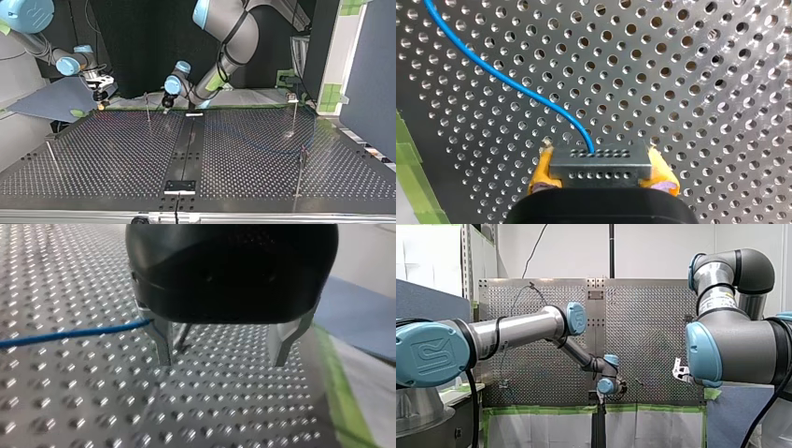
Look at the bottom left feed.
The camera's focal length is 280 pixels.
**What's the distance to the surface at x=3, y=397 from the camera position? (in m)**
about 0.129 meters

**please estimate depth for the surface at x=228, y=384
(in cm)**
about 22.9 centimeters

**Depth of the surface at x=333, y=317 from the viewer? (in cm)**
about 76.8 centimeters

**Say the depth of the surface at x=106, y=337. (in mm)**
about 212 millimeters

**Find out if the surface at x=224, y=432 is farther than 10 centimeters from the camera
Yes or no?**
yes

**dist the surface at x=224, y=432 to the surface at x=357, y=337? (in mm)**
about 650 millimeters

